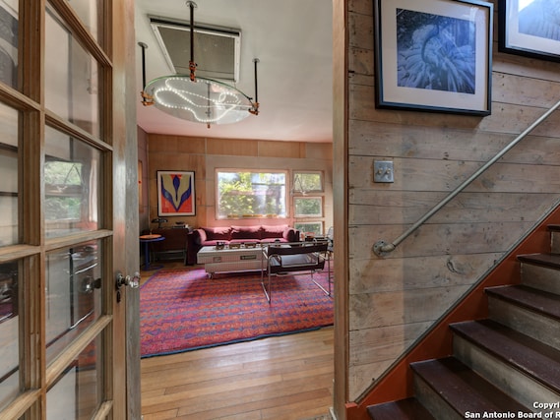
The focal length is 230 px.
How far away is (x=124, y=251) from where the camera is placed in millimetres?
948

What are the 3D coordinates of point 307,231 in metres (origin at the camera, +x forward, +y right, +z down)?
(6.03, 0.74, 0.57)

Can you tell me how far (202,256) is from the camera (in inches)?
141

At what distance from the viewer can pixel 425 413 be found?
115 cm

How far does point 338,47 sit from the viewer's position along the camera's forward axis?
1.24 meters

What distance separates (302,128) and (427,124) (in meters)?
3.86

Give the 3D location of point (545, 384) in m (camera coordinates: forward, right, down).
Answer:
(0.88, 1.04, 0.68)

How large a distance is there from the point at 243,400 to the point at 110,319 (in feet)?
3.71

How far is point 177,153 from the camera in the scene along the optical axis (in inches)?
209

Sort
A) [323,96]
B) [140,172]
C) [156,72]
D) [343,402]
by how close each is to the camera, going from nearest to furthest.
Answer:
[343,402] < [156,72] < [323,96] < [140,172]

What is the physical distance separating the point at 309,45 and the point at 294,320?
9.35 ft

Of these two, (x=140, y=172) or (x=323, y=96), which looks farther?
(x=140, y=172)

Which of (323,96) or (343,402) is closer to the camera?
(343,402)

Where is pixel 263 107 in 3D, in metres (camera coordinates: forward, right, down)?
(3.80, -0.27, -1.70)

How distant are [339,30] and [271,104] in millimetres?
2634

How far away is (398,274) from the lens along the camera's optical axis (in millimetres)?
1254

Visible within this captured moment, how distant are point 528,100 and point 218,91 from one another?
93.1 inches

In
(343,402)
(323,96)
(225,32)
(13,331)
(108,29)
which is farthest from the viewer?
(323,96)

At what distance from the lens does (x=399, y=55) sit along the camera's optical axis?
1208mm

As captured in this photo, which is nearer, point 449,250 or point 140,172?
point 449,250

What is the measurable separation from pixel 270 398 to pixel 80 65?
195cm

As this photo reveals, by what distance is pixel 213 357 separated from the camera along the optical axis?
1890mm

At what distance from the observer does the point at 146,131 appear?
5.01 meters
